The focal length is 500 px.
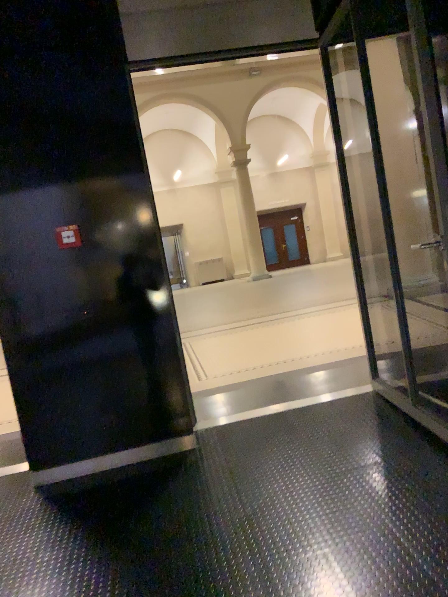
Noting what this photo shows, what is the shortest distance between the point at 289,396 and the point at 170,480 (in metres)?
1.34

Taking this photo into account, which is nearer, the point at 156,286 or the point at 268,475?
the point at 268,475

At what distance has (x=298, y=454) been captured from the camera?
2.86 metres

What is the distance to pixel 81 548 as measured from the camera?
2.32m

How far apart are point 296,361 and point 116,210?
2576mm

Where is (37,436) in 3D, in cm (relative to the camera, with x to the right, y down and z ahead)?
(-114, 89, 305)

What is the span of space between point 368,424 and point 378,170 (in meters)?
1.54

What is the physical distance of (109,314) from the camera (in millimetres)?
3059

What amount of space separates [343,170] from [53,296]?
2.16 meters

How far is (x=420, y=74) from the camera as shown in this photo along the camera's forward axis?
2178 millimetres

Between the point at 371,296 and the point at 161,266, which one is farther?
the point at 371,296

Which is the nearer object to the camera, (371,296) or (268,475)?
(268,475)

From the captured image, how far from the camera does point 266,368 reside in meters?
4.79

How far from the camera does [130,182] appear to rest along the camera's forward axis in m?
3.02

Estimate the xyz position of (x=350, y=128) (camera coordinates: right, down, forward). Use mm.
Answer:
(1206, -1555, 4715)

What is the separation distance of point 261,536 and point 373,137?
7.21 ft

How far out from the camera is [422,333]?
286 cm

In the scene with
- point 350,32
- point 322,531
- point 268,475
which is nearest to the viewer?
point 322,531

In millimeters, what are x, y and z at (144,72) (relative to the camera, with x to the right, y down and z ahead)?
(-534, -1499, 3387)

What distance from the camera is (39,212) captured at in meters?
2.98

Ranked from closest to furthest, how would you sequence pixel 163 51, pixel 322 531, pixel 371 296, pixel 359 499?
1. pixel 322 531
2. pixel 359 499
3. pixel 163 51
4. pixel 371 296

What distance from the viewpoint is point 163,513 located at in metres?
2.50

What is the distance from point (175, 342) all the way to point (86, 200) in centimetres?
103
